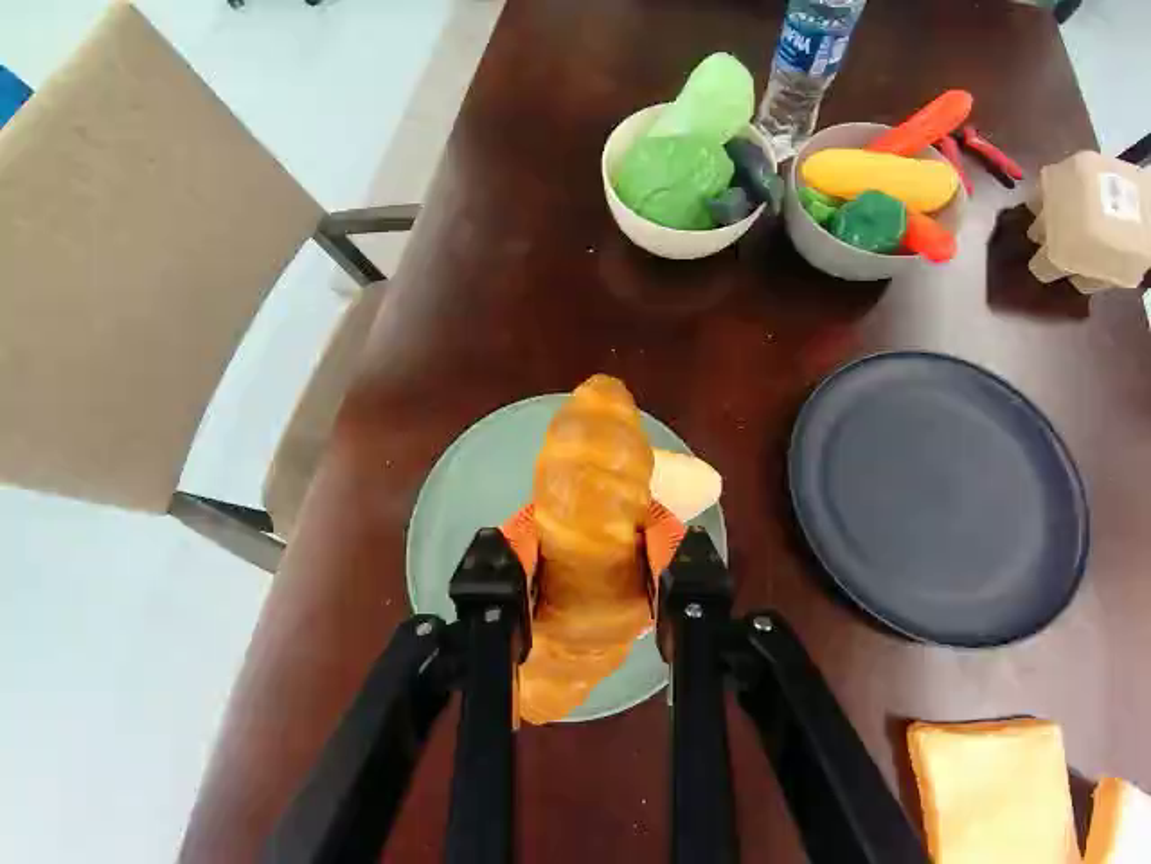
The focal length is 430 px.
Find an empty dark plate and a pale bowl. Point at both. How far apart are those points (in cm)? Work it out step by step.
Empty dark plate: at (936, 499), depth: about 36.8 cm
Pale bowl: at (671, 234), depth: about 38.9 cm
Gap in the image plane: about 32.9 cm
Depth gap = 38.9 - 36.8 = 2.1 cm
Distance = sqrt(gap in the image plane^2 + depth gap^2) = sqrt(32.9^2 + 2.1^2) = 33.0 cm
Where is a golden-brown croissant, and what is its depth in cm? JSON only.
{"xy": [590, 488], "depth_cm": 15.9}
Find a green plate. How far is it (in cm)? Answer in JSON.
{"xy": [455, 522], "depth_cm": 36.3}
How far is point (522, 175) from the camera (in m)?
0.488
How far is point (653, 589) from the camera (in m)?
0.150
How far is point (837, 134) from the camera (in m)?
0.425
